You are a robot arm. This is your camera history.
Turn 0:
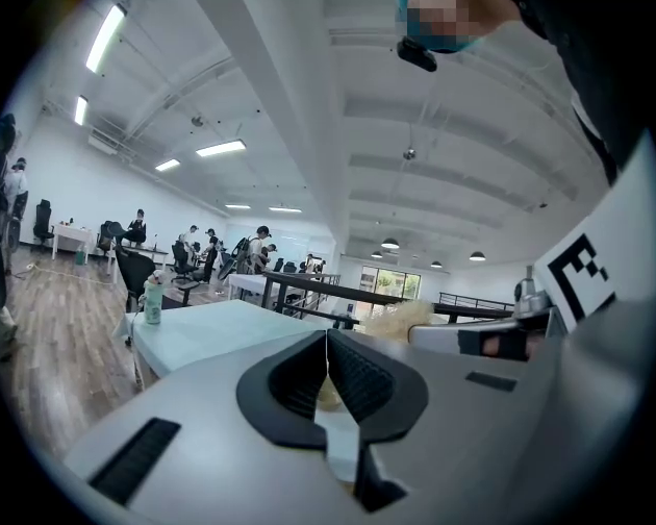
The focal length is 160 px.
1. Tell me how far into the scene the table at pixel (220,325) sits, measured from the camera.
around 64 cm
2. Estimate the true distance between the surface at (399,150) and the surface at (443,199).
around 225 cm
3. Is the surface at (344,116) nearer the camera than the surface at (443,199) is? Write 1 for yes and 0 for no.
1
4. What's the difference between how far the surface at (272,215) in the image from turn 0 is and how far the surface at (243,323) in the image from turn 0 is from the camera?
around 482 cm
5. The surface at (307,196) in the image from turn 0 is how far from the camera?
around 500 cm
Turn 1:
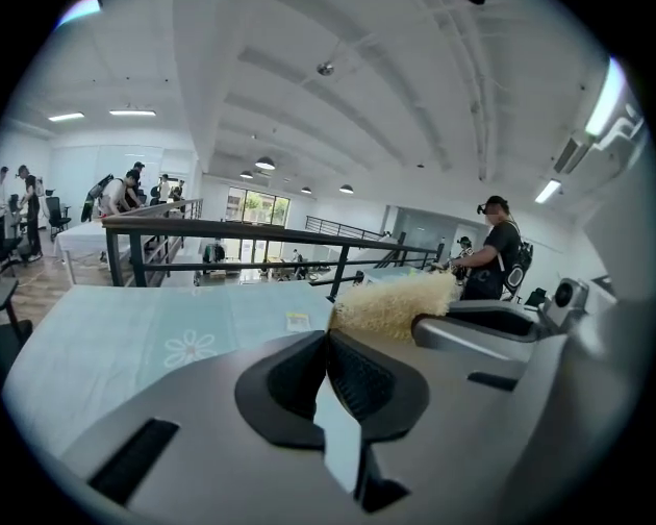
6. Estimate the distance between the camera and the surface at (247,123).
around 324 cm
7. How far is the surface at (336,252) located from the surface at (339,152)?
around 423 cm
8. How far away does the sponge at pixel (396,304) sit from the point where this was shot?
around 11 cm
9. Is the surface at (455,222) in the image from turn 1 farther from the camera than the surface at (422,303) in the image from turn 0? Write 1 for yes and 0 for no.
1
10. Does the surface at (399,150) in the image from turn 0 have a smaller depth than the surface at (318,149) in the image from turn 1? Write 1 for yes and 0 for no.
1
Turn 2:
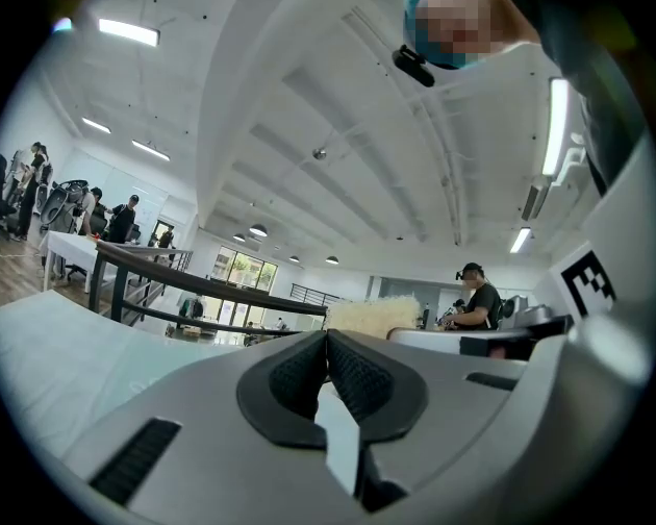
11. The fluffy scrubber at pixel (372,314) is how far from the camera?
around 14 cm
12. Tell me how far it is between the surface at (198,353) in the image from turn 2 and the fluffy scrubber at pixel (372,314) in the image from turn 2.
around 71 cm
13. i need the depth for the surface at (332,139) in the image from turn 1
around 410 cm
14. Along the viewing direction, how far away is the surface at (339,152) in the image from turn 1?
around 473 cm
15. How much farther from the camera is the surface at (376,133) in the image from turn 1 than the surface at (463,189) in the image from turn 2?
111 cm
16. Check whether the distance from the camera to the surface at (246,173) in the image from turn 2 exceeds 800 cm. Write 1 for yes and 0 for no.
0
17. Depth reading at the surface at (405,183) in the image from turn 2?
around 298 cm
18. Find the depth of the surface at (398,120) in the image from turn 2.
around 167 cm
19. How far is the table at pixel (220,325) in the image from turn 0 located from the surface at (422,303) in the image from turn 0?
around 83 cm
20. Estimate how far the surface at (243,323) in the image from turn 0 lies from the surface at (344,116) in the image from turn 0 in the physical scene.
around 292 cm
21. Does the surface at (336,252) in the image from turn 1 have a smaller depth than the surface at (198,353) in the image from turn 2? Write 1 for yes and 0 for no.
0
